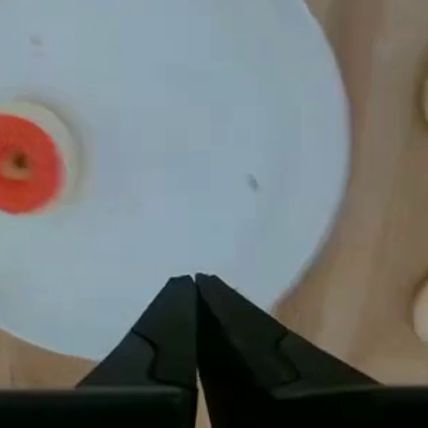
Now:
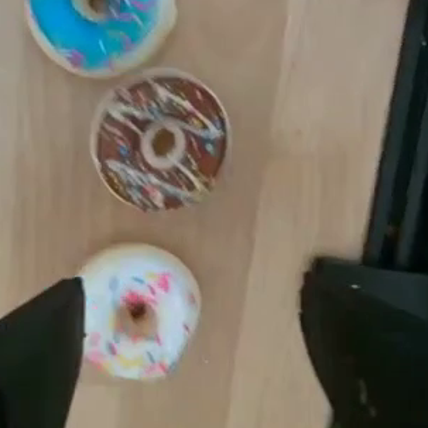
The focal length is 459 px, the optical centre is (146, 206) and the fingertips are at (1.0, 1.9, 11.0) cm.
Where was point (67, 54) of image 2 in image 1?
out of view
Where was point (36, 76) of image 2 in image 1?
[417, 146]
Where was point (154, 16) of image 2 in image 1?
out of view
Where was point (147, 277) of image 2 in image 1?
out of view
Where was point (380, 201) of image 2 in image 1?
out of view
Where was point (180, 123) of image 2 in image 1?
out of view
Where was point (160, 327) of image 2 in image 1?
out of view
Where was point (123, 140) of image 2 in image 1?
out of view
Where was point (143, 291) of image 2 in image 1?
out of view
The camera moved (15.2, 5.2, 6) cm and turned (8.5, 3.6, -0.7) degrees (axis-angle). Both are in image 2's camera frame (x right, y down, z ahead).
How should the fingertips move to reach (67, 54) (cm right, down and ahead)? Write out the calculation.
Same point in image 1: out of view, so can't triangulate
Estimated depth ≈ 14.7 cm
Right of the camera = (x - centre x) · depth / focal length = (67 - 146) · 14.7 / 459 = -2.5 cm
Down from the camera = (y - centre y) · depth / focal length = (54 - 206) · 14.7 / 459 = -4.9 cm
From the fingertips = (right, down, depth) - fingertips = (-2.5, -4.9, 14.7) - (1.0, 1.9, 11.0) = (-3.5, -6.8, 3.7) cm
Between the fingers? no
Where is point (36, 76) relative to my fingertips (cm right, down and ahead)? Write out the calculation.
Same point in image 1: (417, 146)
Lens distortion: small
Without the rotation = (417, 146) rotated by (-8.5, -3.6, 0.7) degrees = (378, 218)
Shift in x = 378 - 36 = 342 px
Pixels from centre = 378 - 146 = 232 px
Depth = (focal length · move right - pixels from centre · move ahead) / shift = (459 · 15.2 - 232 · 6) / 342 = (6976.8 - 1392) / 342 = 5584.8 / 342 = 16.3 cm
Right of the camera = (x - centre x) · depth / focal length = (36 - 146) · 16.3 / 459 = -3.9 cm
Down from the camera = (y - centre y) · depth / focal length = (76 - 206) · 16.3 / 459 = -4.6 cm
From the fingertips = (right, down, depth) - fingertips = (-3.9, -4.6, 16.3) - (1.0, 1.9, 11.0) = (-4.9, -6.5, 5.3) cm
Between the fingers? no
